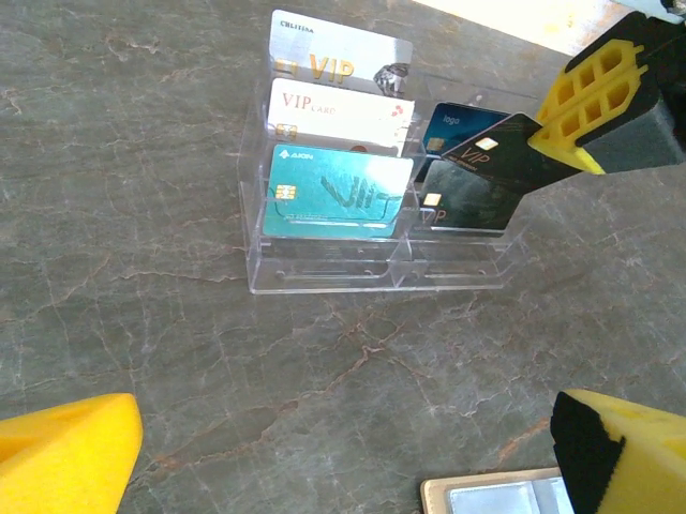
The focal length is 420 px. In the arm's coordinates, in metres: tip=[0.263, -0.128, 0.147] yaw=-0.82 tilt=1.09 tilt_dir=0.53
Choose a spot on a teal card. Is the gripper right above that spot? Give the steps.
Teal card: pixel (332, 193)
Where the gripper would land: (236, 479)
Error right in the picture ≈ 0.028 m
Error up in the picture ≈ 0.146 m
Picture right, in the arm's axes = (cos(yaw), sin(yaw)) = (cos(-0.82), sin(-0.82)) = (0.682, -0.731)
Picture up, in the arm's axes = (-sin(yaw), cos(yaw)) = (0.731, 0.682)
Move = error right × picture right + error up × picture up = 0.028 × (0.682, -0.731) + 0.146 × (0.731, 0.682) = (0.126, 0.079) m
Target = tip + move = (0.263, -0.128) + (0.126, 0.079) = (0.389, -0.049) m
Length of the move = √(0.126² + 0.079²) = 0.149 m
Lined up (within 0.02 m)? 0.149 ≥ 0.02, so no
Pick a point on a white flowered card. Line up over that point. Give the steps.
White flowered card: pixel (338, 112)
Where the gripper would land: (236, 479)
Error right in the picture ≈ 0.019 m
Error up in the picture ≈ 0.175 m
Picture right, in the arm's axes = (cos(yaw), sin(yaw)) = (cos(-0.82), sin(-0.82)) = (0.682, -0.731)
Picture up, in the arm's axes = (-sin(yaw), cos(yaw)) = (0.731, 0.682)
Move = error right × picture right + error up × picture up = 0.019 × (0.682, -0.731) + 0.175 × (0.731, 0.682) = (0.141, 0.105) m
Target = tip + move = (0.263, -0.128) + (0.141, 0.105) = (0.404, -0.023) m
Length of the move = √(0.141² + 0.105²) = 0.176 m
Lined up before moving (within 0.02 m)? 0.176 ≥ 0.02, so no
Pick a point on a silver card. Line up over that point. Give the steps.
Silver card: pixel (332, 60)
Where the gripper would land: (236, 479)
Error right in the picture ≈ 0.009 m
Error up in the picture ≈ 0.199 m
Picture right, in the arm's axes = (cos(yaw), sin(yaw)) = (cos(-0.82), sin(-0.82)) = (0.682, -0.731)
Picture up, in the arm's axes = (-sin(yaw), cos(yaw)) = (0.731, 0.682)
Move = error right × picture right + error up × picture up = 0.009 × (0.682, -0.731) + 0.199 × (0.731, 0.682) = (0.152, 0.129) m
Target = tip + move = (0.263, -0.128) + (0.152, 0.129) = (0.415, 0.001) m
Length of the move = √(0.152² + 0.129²) = 0.199 m
Lined up before moving (within 0.02 m)? 0.199 ≥ 0.02, so no
